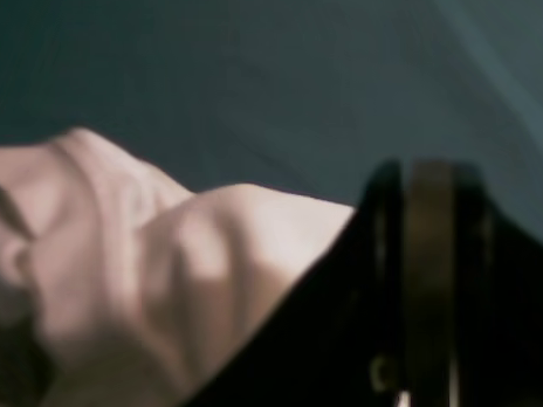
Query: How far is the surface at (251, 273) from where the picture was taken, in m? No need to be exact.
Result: 0.16m
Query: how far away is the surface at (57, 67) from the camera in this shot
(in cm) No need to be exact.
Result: 39cm
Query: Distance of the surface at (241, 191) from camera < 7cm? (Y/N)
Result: N
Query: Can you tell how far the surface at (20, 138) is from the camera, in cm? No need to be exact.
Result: 38cm
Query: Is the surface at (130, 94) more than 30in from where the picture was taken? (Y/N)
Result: N
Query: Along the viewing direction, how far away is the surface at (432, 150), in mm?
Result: 274mm
